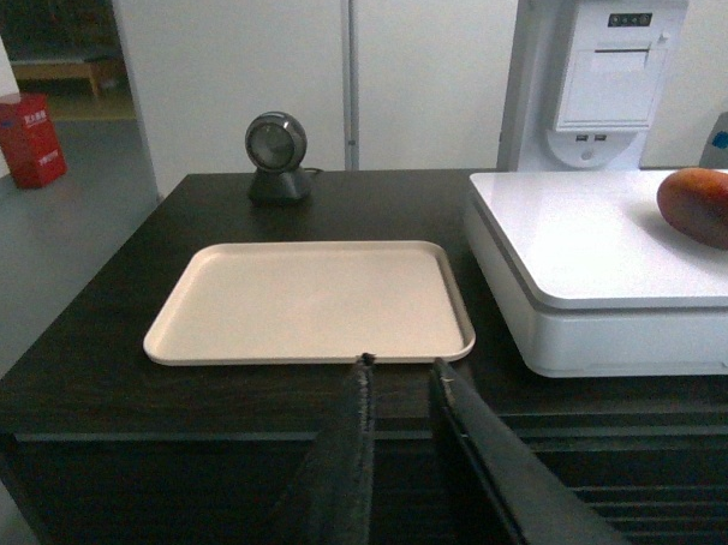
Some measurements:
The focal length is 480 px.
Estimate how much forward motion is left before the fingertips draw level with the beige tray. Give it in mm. about 346 mm
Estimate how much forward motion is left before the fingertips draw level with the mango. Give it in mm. about 305 mm
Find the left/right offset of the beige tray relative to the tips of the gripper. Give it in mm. left 77 mm
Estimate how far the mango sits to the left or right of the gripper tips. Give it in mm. right 279 mm
